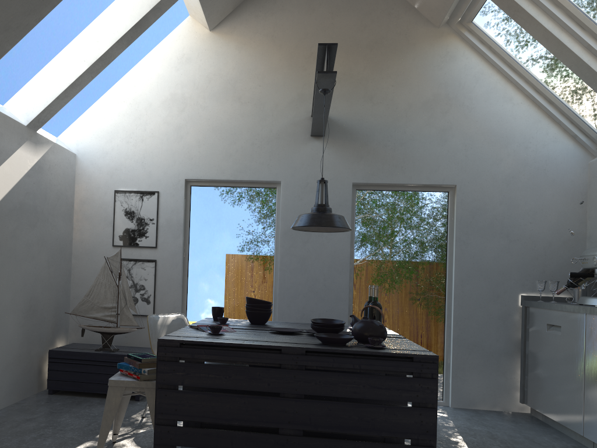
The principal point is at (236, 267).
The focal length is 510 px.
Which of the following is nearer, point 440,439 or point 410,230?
point 440,439

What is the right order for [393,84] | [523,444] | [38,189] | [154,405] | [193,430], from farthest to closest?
[393,84] > [38,189] > [523,444] > [154,405] > [193,430]

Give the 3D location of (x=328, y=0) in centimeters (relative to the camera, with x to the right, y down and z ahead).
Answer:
(95, -266, 507)

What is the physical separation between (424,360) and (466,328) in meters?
2.50

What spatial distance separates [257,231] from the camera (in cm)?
520

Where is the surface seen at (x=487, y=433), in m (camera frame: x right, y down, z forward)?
(1.98, 1.32, 4.04)

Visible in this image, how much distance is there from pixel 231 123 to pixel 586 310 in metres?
3.44

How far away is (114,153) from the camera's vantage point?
5299 millimetres

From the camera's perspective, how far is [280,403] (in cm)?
274

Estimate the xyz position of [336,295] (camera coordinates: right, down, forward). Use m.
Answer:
(0.99, 0.27, 5.00)

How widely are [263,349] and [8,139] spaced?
2.77 metres

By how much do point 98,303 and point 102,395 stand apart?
33.6 inches

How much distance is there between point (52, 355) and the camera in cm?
467

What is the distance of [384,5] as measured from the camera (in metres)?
5.00

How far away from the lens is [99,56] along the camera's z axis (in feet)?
14.1

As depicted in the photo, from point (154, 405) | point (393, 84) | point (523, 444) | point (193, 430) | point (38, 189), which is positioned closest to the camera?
point (193, 430)

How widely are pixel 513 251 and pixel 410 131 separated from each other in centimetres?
149

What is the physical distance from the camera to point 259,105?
202 inches

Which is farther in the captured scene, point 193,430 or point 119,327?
point 119,327

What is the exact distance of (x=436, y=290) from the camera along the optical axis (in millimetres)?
4963

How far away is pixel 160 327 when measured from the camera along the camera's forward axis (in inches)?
165

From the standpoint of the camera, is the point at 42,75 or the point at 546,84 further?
the point at 546,84

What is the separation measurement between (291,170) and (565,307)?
8.61ft
